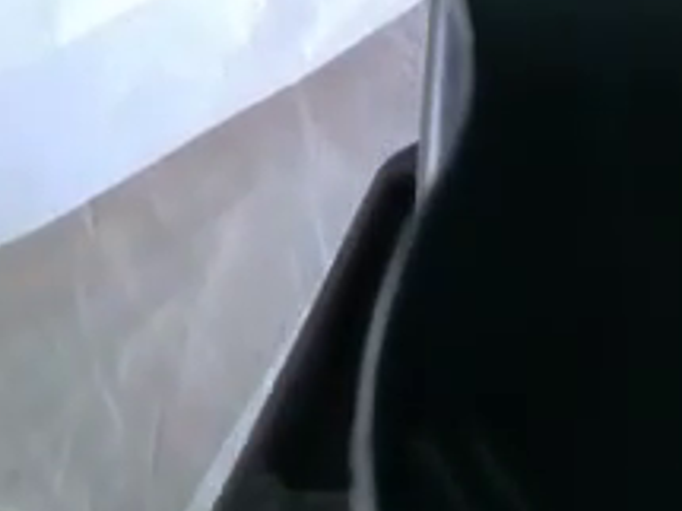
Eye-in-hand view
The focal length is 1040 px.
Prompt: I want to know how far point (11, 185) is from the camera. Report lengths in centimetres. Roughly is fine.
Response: The depth is 17cm.

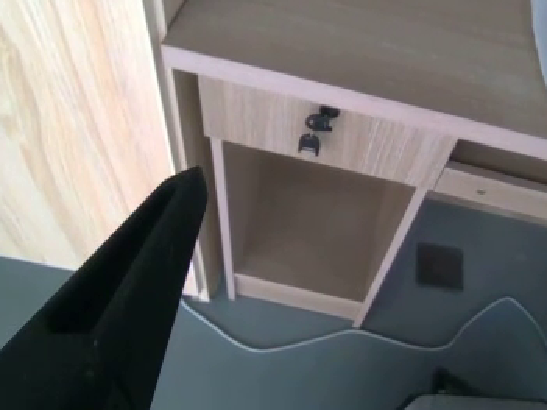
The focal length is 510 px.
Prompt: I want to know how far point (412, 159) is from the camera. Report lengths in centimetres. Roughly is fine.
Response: The depth is 57cm.

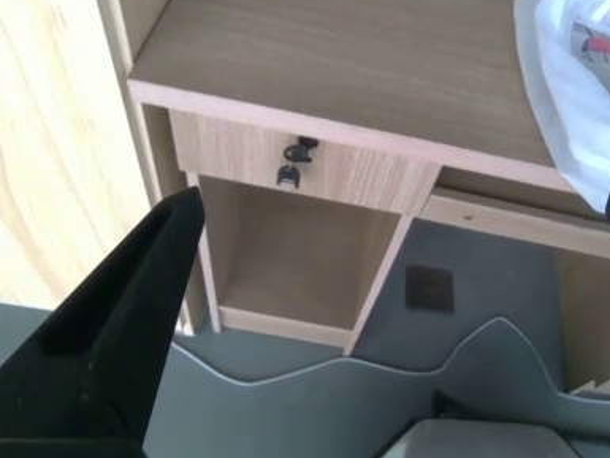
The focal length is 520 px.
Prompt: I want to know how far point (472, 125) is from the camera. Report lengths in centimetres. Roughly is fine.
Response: The depth is 50cm.

